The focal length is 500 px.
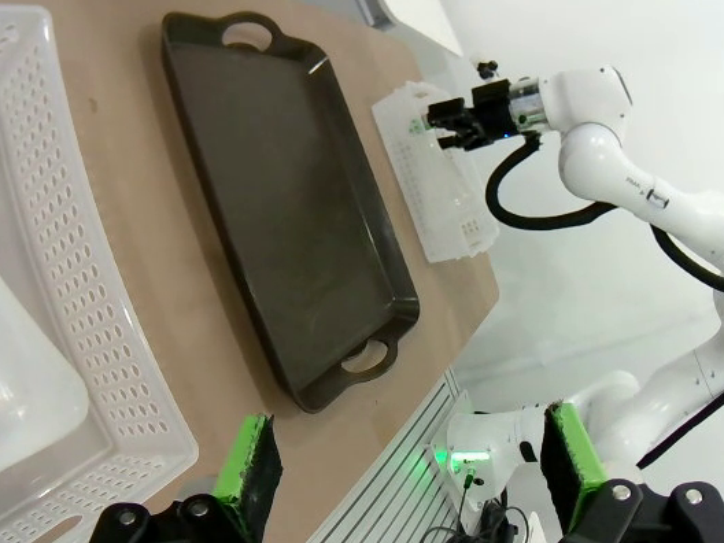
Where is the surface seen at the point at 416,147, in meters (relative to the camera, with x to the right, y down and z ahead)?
(0.081, -0.188, 0.734)

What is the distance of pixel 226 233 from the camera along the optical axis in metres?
0.411

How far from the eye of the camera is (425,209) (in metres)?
0.764

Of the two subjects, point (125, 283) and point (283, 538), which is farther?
point (283, 538)

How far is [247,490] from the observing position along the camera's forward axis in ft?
0.340

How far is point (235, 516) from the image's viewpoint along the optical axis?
96 millimetres

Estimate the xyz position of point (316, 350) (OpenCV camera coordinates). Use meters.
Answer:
(-0.046, 0.078, 0.489)

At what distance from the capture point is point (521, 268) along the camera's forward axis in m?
1.659

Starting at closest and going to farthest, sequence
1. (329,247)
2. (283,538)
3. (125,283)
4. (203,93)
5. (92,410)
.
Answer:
(92,410) < (125,283) < (283,538) < (203,93) < (329,247)

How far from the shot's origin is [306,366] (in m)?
0.469

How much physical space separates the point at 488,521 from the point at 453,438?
256mm

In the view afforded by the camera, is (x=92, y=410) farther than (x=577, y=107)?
No

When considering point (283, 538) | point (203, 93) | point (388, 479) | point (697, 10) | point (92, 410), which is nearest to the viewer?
point (92, 410)

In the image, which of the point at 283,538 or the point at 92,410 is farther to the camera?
the point at 283,538

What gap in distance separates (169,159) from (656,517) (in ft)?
1.342

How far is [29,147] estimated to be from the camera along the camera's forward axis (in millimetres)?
253

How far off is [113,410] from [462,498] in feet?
2.864

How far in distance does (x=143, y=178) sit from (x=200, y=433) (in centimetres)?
20.3

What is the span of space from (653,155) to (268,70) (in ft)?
4.252

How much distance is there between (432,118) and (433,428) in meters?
0.615

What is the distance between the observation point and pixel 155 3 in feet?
1.350

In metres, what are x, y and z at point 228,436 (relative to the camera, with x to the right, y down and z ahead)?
(-0.107, 0.130, 0.370)

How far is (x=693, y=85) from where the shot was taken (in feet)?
3.940
